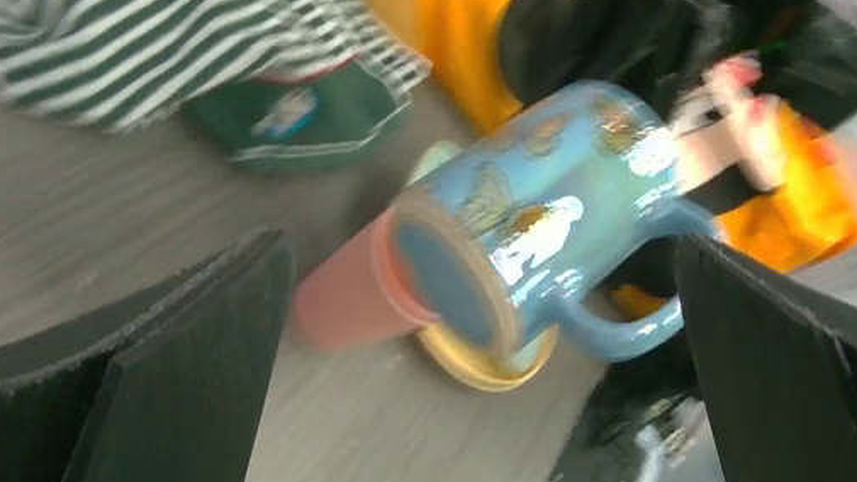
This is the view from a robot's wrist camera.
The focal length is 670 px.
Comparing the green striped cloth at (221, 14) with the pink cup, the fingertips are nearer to the pink cup.
